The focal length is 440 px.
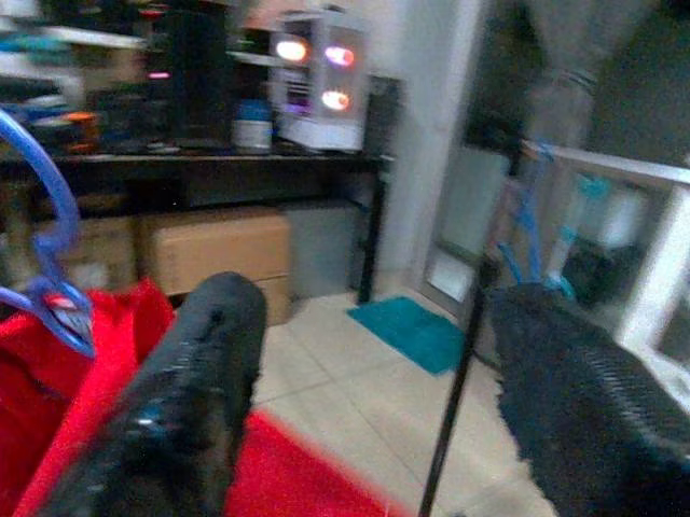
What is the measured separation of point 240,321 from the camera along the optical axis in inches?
3.04

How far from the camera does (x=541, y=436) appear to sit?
0.074 metres

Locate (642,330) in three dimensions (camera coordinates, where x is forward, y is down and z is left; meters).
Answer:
(0.910, 0.164, -0.621)

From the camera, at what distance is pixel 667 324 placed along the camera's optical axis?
2.975 ft

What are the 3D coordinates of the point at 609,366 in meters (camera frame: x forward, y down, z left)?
(0.067, 0.018, -0.040)

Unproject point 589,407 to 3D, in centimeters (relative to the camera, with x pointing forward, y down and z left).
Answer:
(6.5, 2.3, -3.6)

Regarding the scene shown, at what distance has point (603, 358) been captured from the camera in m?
0.068

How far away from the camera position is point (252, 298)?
3.51 inches

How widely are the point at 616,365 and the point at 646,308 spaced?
1.029 metres

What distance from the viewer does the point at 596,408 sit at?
0.209ft

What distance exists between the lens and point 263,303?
4.30 inches

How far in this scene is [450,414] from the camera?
0.776m

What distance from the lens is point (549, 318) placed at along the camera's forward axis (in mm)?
81
